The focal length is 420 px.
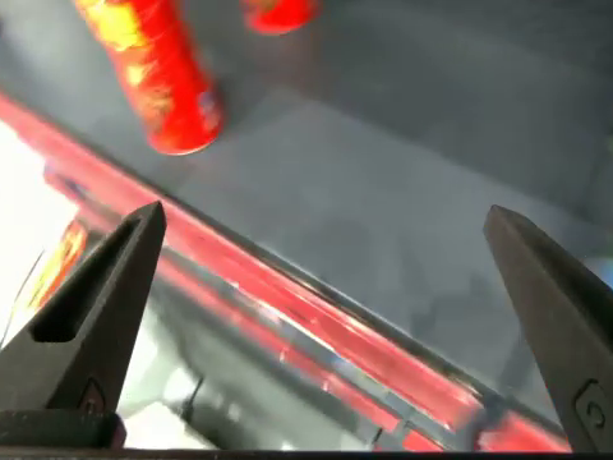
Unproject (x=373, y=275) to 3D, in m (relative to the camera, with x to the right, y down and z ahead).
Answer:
(0.046, 0.031, 0.291)

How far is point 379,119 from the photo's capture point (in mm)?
346

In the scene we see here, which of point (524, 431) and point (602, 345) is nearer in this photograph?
point (602, 345)

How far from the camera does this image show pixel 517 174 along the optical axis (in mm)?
316

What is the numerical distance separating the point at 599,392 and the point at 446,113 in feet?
0.99

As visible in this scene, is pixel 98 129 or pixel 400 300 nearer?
pixel 400 300

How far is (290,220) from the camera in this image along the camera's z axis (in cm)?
31.3

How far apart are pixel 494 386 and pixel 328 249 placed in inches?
5.35

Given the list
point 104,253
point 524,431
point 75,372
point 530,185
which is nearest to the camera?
point 75,372

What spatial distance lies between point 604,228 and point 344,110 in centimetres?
21.1

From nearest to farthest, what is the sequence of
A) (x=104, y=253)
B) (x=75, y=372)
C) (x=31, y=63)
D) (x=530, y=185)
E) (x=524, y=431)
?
(x=75, y=372), (x=104, y=253), (x=524, y=431), (x=530, y=185), (x=31, y=63)

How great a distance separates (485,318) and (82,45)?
17.15 inches

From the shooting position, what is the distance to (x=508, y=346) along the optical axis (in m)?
0.27

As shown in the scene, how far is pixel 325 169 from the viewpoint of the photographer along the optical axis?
12.97 inches

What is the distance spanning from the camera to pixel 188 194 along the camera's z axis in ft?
1.08

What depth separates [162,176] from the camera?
0.34m

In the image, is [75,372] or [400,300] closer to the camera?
[75,372]

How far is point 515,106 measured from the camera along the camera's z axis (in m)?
0.34

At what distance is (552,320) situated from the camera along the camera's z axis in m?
0.09

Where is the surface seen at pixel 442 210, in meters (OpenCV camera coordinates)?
(0.099, -0.015, 0.308)

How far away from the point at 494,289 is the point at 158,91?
26.4 centimetres

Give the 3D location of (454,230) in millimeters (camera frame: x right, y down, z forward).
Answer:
(105, 0, 300)

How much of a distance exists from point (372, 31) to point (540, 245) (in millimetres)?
343
